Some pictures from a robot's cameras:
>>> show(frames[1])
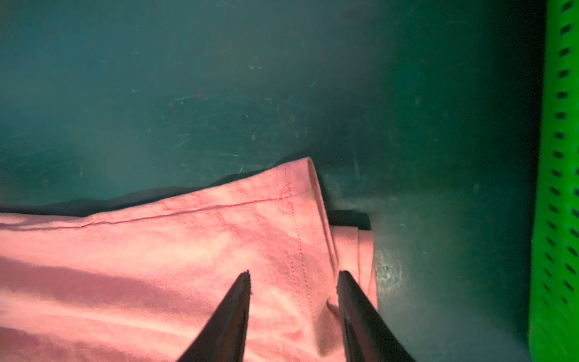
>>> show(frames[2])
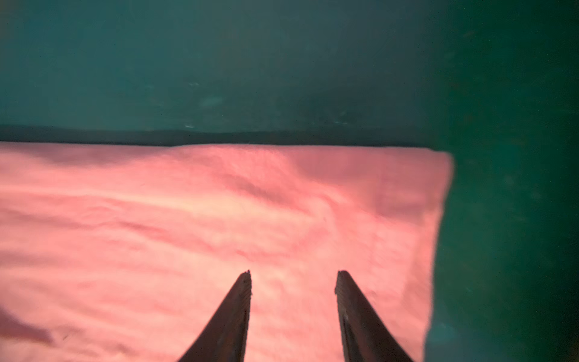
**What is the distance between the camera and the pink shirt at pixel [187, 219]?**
approximately 13.5 cm

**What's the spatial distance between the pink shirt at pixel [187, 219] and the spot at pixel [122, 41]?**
approximately 10.4 cm

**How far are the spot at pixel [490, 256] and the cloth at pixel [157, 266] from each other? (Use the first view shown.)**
approximately 21.9 cm

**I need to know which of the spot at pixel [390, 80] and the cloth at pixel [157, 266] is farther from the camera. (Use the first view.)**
the cloth at pixel [157, 266]

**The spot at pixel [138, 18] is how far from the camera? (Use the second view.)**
approximately 11.0 cm

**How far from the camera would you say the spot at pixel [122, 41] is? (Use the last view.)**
approximately 11.4 cm

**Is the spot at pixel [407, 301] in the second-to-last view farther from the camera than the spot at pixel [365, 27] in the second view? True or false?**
true

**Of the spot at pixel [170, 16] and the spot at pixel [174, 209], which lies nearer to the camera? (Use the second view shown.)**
the spot at pixel [170, 16]

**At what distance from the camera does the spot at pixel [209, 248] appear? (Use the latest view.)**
approximately 13.9 cm

